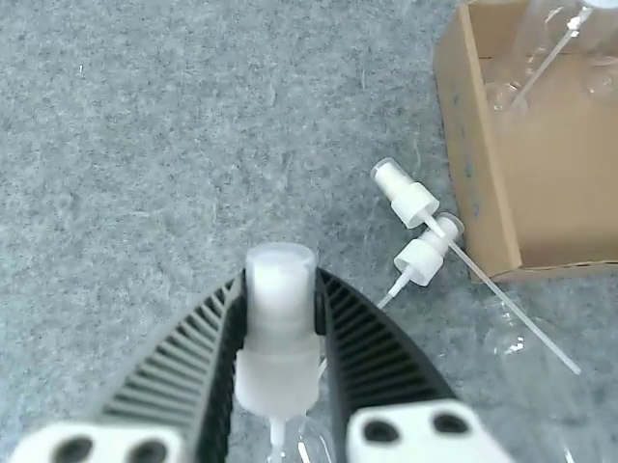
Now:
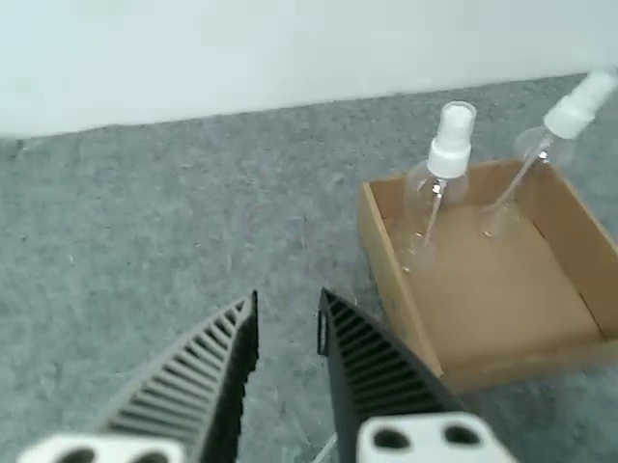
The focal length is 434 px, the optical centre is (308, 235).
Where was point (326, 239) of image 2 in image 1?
[393, 79]
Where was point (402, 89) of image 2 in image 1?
out of view
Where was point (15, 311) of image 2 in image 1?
[21, 127]
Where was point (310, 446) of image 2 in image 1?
hidden
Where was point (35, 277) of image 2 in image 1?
[39, 88]
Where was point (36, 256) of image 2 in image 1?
[38, 62]
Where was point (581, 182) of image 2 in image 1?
out of view
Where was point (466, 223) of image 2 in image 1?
[570, 77]
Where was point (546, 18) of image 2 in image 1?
out of view
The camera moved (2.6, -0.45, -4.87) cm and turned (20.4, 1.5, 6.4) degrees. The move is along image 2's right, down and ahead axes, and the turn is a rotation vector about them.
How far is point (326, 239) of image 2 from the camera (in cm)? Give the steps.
Same point in image 1: (393, 79)
Lens distortion: small
With the camera's turn undone = (393, 79) rotated by (-20.4, -1.5, -6.4) degrees = (368, 233)
Shift in x = 368 - 326 = 42 px
Pixels from centre = 368 - 308 = 60 px
Depth = (focal length * move right - pixels from centre * move ahead) / shift = (434 * 2.6 - 60 * (-4.87)) / 42 = (1128.4 - (-292.2)) / 42 = 1420.6 / 42 = 33.8 cm
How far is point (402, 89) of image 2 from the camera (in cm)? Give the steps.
Same point in image 1: out of view, so can't triangulate
Depth by eye: about 46.2 cm
